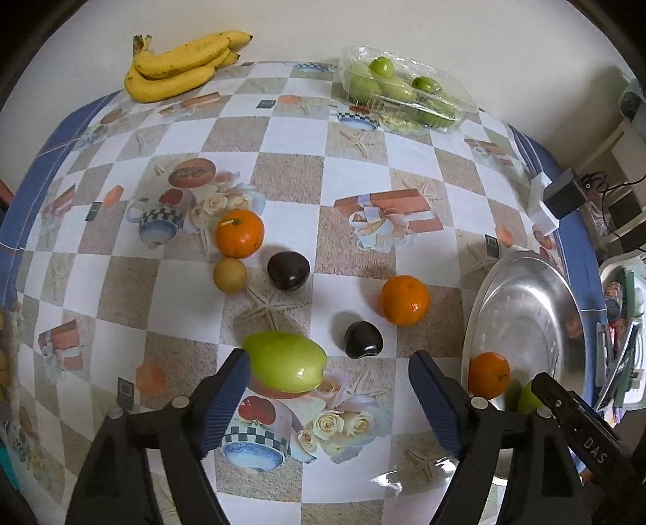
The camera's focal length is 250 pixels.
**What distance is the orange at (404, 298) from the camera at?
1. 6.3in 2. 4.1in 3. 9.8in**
1

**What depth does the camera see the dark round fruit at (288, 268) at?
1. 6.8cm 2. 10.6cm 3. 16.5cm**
3

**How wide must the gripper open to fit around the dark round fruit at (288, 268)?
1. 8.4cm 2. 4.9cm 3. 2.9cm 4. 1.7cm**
3

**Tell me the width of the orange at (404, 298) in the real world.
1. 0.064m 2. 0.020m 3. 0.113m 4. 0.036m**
4

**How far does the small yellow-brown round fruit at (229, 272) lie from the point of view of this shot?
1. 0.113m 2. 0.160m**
2

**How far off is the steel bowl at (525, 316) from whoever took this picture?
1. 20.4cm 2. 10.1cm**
1

